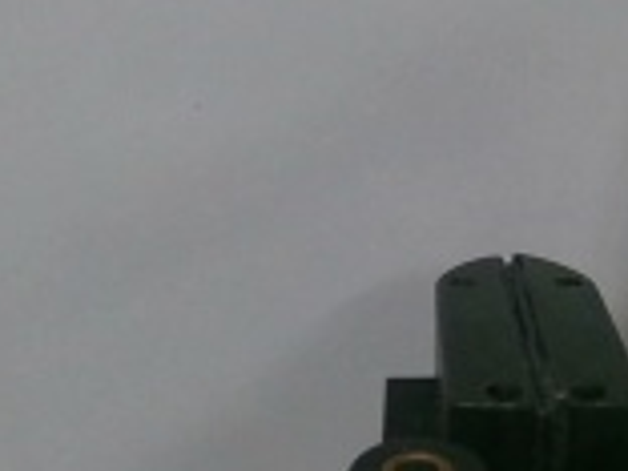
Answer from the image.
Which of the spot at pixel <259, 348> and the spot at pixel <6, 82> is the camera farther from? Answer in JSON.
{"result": "spot at pixel <6, 82>"}
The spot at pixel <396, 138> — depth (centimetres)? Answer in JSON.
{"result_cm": 13.6}
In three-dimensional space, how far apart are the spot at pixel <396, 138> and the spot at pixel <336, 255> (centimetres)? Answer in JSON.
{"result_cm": 2.2}
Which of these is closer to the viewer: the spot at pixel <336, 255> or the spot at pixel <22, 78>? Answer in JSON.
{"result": "spot at pixel <336, 255>"}
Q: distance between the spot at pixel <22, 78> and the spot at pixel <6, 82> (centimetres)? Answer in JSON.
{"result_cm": 0.3}
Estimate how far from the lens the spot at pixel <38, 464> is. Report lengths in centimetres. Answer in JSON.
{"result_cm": 12.3}
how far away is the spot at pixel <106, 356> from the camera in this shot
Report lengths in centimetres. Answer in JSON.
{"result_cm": 12.8}
